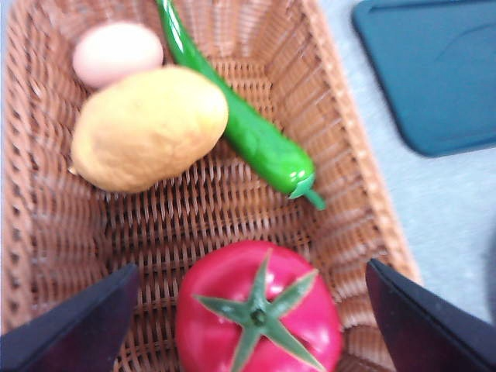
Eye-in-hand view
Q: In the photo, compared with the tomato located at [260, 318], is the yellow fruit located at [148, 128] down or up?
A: Up
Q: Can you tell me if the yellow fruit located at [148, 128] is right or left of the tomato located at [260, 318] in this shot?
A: Left
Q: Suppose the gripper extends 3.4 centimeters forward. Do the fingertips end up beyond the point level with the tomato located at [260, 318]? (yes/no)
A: Yes
